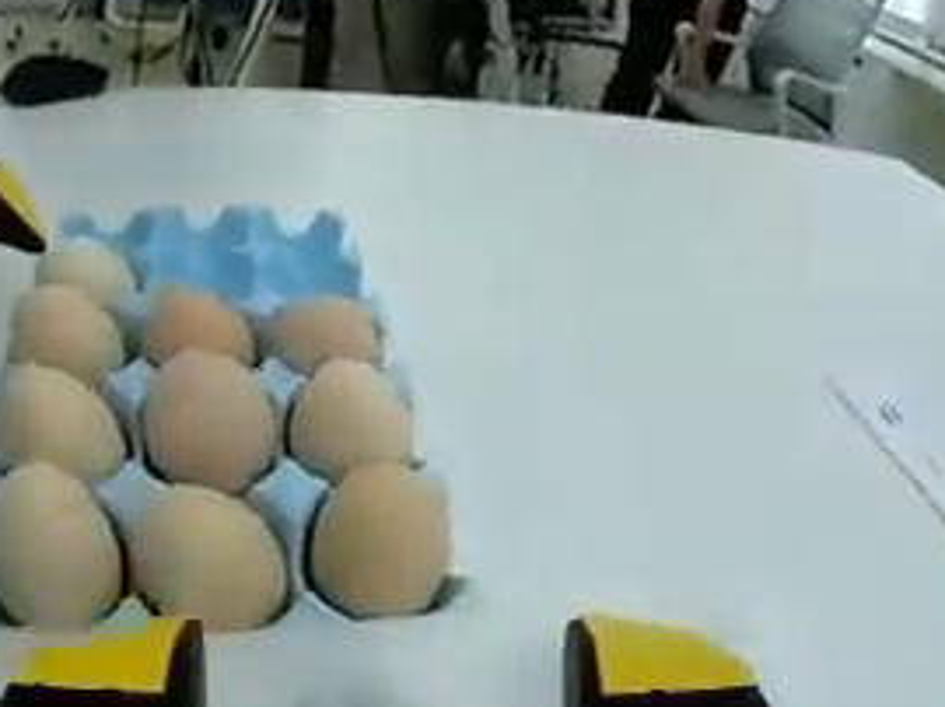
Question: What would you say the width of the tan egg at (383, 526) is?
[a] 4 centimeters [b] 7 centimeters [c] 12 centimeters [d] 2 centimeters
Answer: [a]

